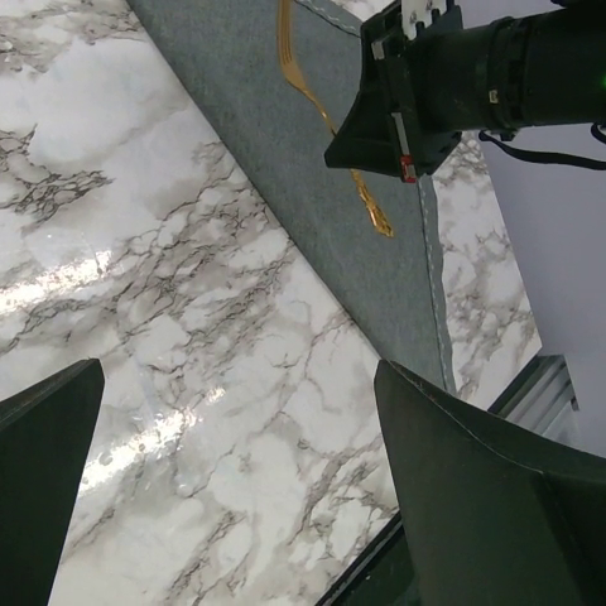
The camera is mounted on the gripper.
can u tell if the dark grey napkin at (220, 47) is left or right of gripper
Left
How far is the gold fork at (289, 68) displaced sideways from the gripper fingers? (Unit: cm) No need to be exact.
Right 3 cm
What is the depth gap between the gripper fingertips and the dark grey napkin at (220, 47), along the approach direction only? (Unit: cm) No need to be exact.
Approximately 36 cm
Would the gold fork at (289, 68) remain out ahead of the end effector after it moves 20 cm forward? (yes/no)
Yes
